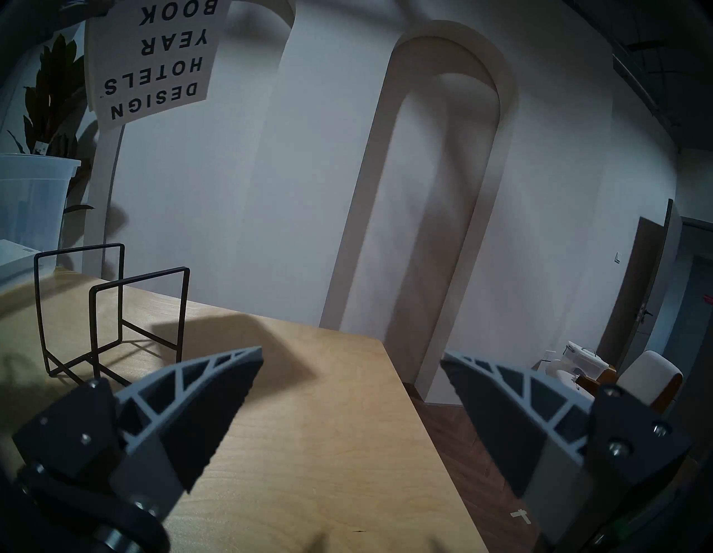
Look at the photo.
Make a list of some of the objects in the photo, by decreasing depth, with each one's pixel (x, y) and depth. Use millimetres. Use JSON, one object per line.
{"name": "clear plastic container", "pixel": [592, 365], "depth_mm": 1574}
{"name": "white chair", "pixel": [569, 380], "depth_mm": 1500}

